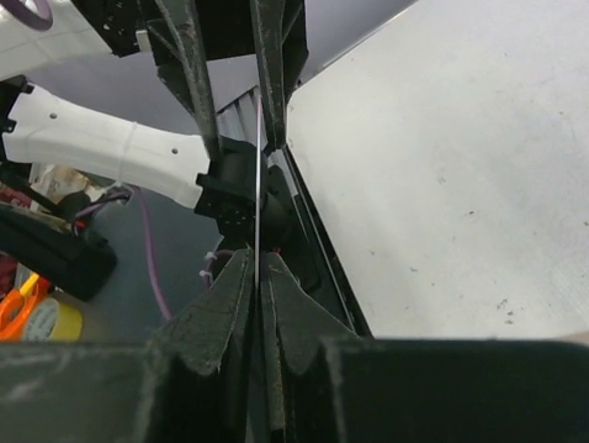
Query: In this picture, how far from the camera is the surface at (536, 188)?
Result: Approx. 18.4 in
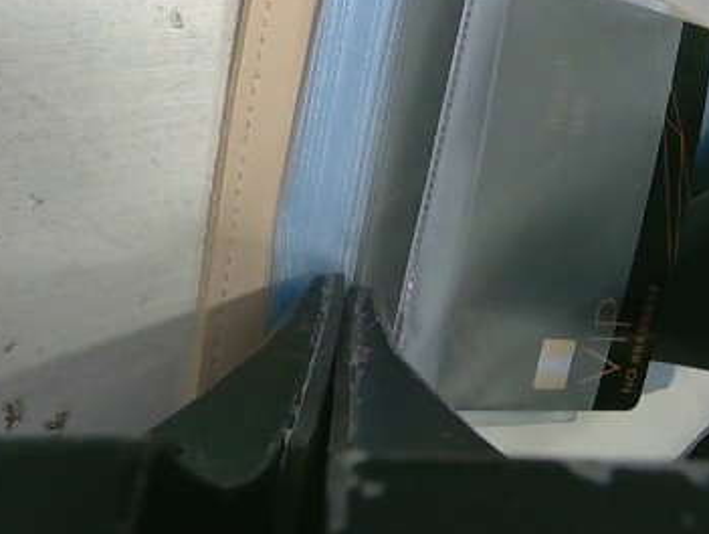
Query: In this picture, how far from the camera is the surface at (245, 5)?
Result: Approx. 5.2 in
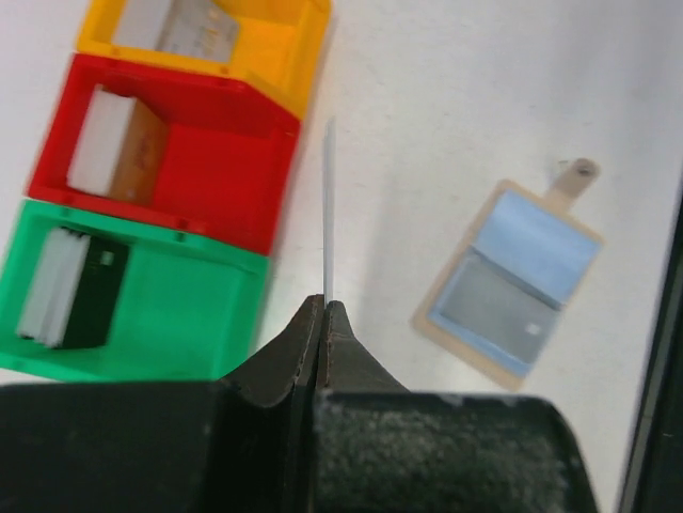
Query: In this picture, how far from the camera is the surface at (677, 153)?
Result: Approx. 15.0 in
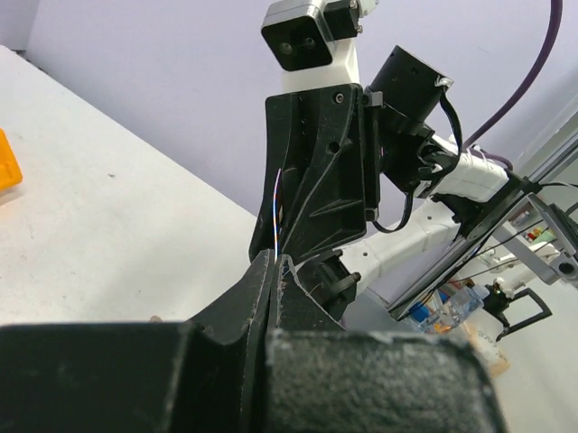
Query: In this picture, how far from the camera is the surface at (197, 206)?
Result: Approx. 27.6 in
